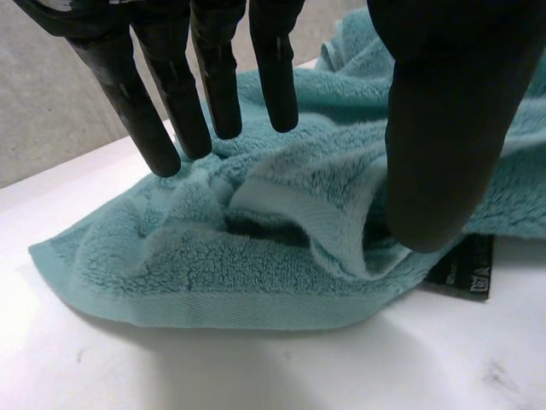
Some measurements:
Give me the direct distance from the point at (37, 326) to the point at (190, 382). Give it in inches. ~6.1 inches
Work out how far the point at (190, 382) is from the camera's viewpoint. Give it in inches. ~8.5 inches
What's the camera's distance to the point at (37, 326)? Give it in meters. ~0.275 meters
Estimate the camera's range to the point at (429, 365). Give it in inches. ~7.7 inches
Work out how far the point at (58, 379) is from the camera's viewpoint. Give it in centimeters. ~23.2 centimeters
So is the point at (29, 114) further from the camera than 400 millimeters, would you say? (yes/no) Yes
